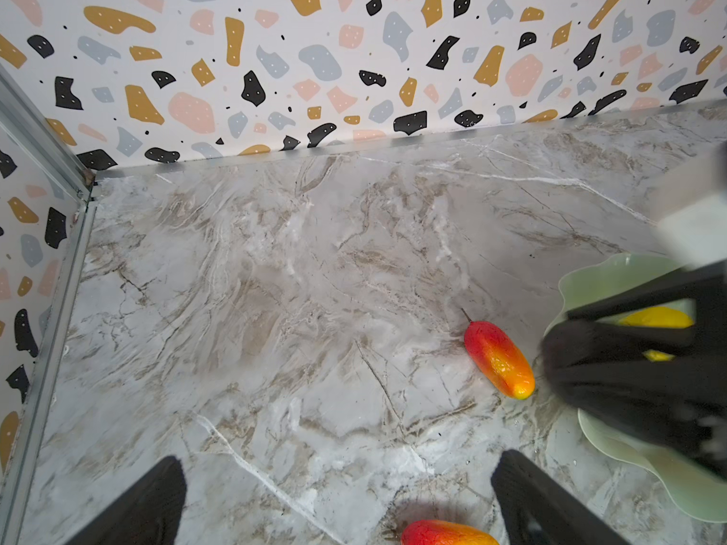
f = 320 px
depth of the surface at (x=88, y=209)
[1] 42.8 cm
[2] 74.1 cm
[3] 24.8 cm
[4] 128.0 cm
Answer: [1]
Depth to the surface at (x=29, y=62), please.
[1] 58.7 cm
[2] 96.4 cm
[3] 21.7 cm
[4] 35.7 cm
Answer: [4]
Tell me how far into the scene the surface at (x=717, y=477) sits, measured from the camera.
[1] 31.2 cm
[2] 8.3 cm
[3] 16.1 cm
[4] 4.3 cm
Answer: [3]
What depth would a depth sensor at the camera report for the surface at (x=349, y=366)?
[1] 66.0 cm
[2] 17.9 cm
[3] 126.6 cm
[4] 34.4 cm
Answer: [4]
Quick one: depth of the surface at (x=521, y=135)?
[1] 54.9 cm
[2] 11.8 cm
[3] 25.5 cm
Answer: [1]
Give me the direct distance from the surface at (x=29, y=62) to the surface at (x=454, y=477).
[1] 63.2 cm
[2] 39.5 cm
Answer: [1]
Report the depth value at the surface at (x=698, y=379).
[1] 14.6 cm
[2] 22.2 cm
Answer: [1]
